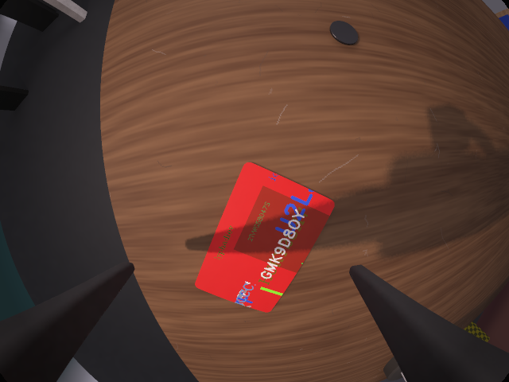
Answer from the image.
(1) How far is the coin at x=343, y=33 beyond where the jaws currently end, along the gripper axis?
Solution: Approximately 2.2 centimetres
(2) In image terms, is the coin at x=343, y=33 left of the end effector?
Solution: No
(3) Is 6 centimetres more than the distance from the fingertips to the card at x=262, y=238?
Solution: Yes
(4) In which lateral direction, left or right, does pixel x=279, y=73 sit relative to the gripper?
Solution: Right
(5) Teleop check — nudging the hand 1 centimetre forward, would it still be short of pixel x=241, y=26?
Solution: Yes
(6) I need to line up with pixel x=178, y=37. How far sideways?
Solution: Left: 3.7 centimetres
